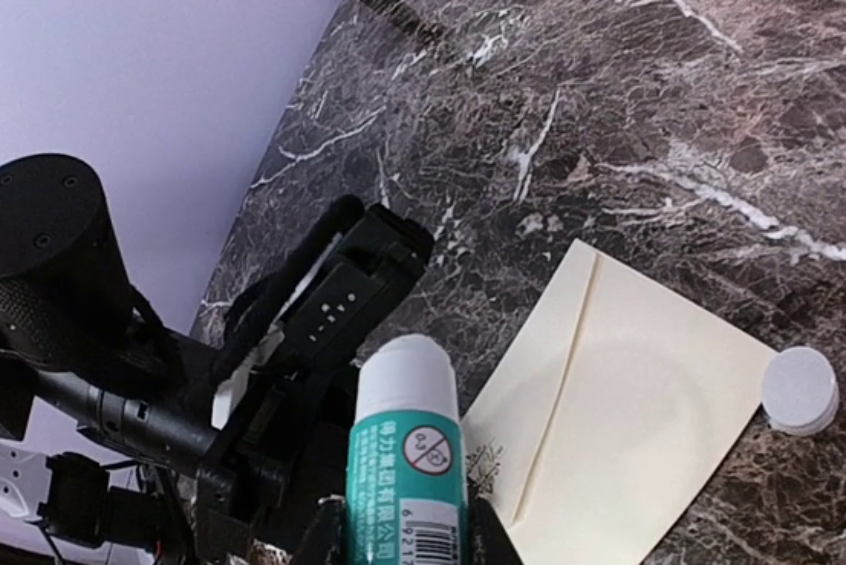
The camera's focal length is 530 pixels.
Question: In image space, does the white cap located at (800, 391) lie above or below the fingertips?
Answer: above

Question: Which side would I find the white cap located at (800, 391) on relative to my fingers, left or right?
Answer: right

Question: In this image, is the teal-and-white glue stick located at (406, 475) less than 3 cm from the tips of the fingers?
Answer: yep

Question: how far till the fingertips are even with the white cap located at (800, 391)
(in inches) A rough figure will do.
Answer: 1

